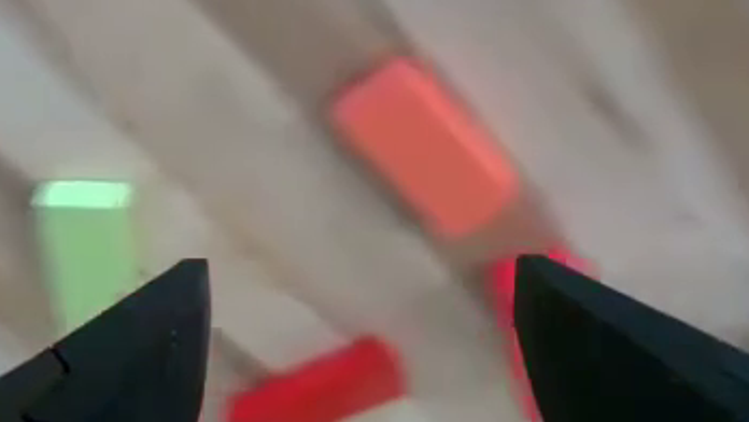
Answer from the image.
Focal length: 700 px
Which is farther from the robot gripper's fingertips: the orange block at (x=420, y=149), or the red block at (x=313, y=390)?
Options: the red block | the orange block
the red block
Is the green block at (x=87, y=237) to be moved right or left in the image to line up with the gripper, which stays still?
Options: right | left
right
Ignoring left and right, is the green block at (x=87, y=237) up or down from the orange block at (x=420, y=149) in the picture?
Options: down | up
down
